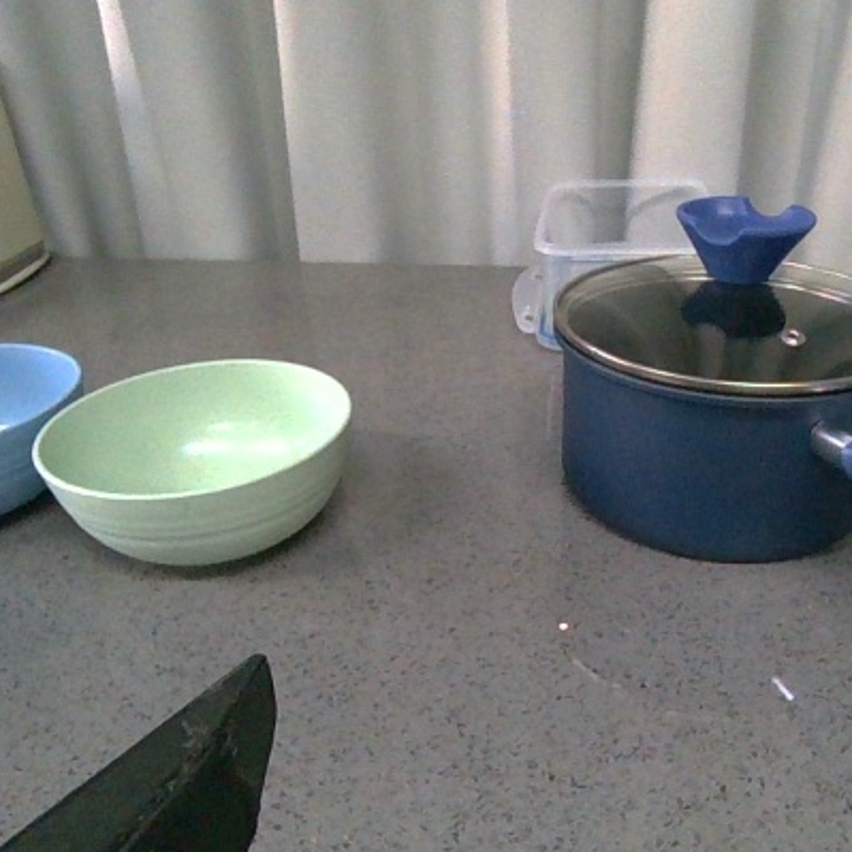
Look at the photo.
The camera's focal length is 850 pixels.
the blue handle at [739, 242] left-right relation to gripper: right
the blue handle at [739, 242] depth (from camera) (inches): 14.4
